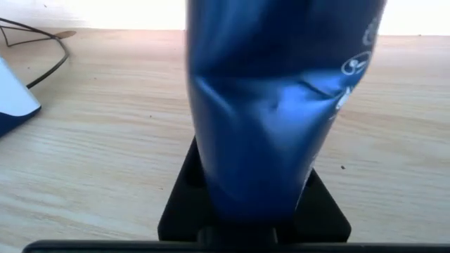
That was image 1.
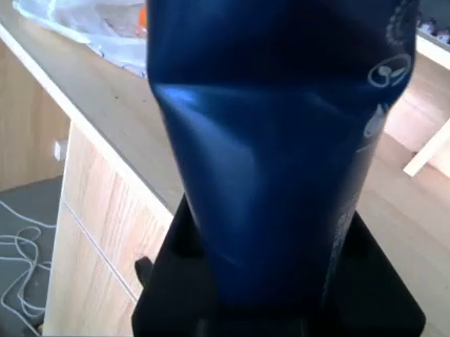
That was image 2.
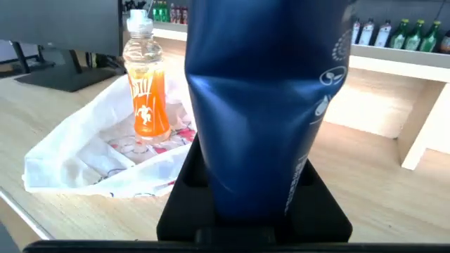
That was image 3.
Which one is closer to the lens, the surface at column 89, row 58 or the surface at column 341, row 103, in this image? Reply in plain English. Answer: Comparing the surface at column 89, row 58 and the surface at column 341, row 103, the smaller distance from the camera belongs to the surface at column 341, row 103.
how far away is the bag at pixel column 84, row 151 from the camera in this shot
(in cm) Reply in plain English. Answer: From where the picture was taken, the bag at pixel column 84, row 151 is about 40.2cm away.
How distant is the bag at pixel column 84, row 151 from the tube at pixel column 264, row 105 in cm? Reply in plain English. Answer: As the crow flies, the tube at pixel column 264, row 105 to the bag at pixel column 84, row 151 is 43.6cm.
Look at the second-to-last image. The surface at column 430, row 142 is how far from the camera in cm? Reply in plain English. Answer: Looking through the camera, the surface at column 430, row 142 is about 53.4cm away.
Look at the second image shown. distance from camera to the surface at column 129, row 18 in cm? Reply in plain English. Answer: From where the picture was taken, the surface at column 129, row 18 is about 60.6cm away.
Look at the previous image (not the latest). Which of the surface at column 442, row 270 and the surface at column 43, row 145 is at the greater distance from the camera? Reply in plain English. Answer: Measured from the camera, the farther of the surface at column 442, row 270 and the surface at column 43, row 145 is the surface at column 43, row 145.
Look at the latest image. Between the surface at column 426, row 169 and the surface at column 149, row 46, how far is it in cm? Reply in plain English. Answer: The distance separating the surface at column 149, row 46 and the surface at column 426, row 169 is roughly 54.1cm.
